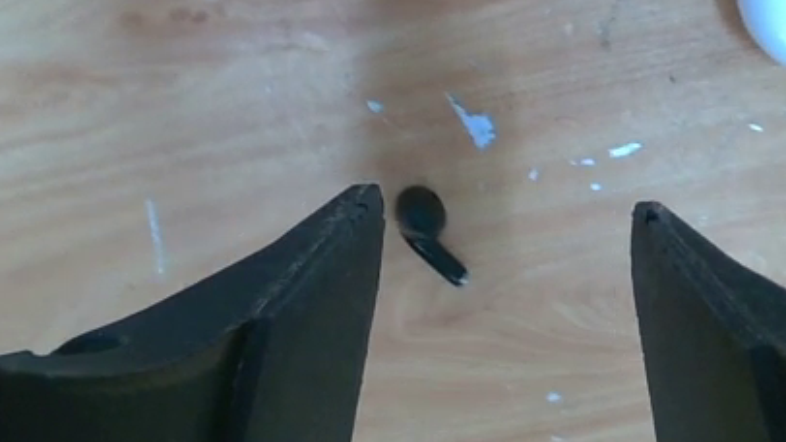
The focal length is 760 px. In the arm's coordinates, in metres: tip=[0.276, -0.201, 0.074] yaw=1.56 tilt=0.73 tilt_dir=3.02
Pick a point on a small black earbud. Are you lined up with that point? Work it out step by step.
Small black earbud: at (421, 214)
Where the gripper would land if it went straight down: (482, 153)
Gap right in the picture ~ -0.017 m
Gap up in the picture ~ -0.016 m
Picture right, in the arm's axes = (cos(yaw), sin(yaw)) = (cos(1.56), sin(1.56)) = (0.011, 1.000)
Picture up, in the arm's axes = (-sin(yaw), cos(yaw)) = (-1.000, 0.011)
Move = gap right * picture right + gap up * picture up = -0.017 * (0.011, 1.000) + (-0.016) * (-1.000, 0.011) = (0.016, -0.017) m
Goal = tip + move = (0.276, -0.201) + (0.016, -0.017) = (0.292, -0.218) m
Length of the move = sqrt(0.016**2 + (-0.017)**2) = 0.023 m
Lined up (within 0.02 m)? 0.023 >= 0.02, so no
